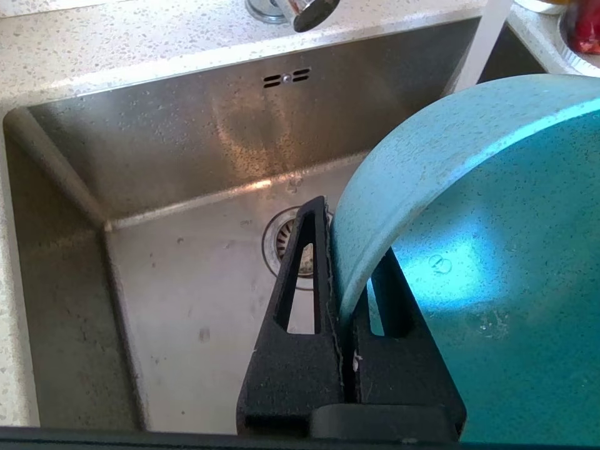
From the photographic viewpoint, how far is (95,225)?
0.492m

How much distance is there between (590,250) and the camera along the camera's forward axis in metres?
0.170

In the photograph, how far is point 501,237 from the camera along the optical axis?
0.585 feet

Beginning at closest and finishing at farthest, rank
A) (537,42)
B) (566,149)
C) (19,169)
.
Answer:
(566,149)
(19,169)
(537,42)

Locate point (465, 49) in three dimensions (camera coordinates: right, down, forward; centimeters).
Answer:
(20.1, -21.4, 49.7)

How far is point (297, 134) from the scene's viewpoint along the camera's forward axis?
510 mm

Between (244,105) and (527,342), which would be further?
(244,105)

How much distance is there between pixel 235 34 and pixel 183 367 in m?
0.361

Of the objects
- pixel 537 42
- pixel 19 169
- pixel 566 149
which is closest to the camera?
pixel 566 149

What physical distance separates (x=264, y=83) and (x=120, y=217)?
0.258 meters

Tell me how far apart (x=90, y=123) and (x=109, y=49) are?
0.069 metres

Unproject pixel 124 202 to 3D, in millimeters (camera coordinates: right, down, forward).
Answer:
(-216, -28, 494)

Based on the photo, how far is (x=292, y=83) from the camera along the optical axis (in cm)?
43.1

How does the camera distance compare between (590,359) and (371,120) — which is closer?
(590,359)

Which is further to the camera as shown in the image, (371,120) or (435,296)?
(371,120)

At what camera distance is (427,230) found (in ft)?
0.576

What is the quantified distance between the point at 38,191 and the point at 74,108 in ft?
0.262

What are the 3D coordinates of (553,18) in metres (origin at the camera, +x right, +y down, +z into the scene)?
(0.289, -0.236, 0.469)

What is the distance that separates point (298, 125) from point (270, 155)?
0.057 metres

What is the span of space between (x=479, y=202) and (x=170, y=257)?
0.423 m

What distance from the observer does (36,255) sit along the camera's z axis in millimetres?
309

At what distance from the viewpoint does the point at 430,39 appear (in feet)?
1.493

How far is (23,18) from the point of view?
36.3cm
